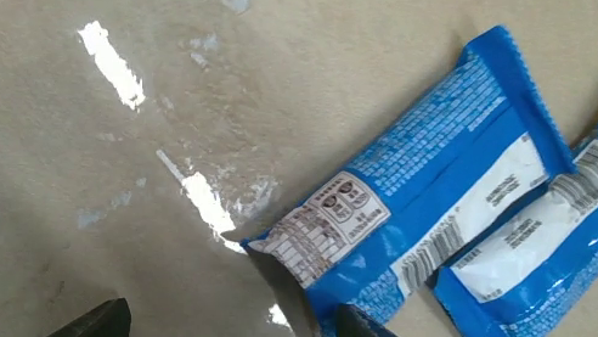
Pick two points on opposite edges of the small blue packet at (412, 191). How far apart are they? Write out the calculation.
Real span ≈ 4.9 cm
Edges: (371, 143), (460, 248)
Apparent span = √((460 − 371)² + (248 − 143)²) = 138 px
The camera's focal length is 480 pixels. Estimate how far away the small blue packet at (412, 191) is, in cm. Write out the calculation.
Depth = focal length × real span ÷ apparent span = 480 × 4.9 ÷ 138 = 17.0 cm
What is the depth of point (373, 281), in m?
0.154
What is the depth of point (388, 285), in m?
0.157
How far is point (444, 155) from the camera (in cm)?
16.0
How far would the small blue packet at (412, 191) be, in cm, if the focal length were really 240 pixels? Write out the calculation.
Depth = focal length × real span ÷ apparent span = 240 × 4.9 ÷ 138 = 8.5 cm
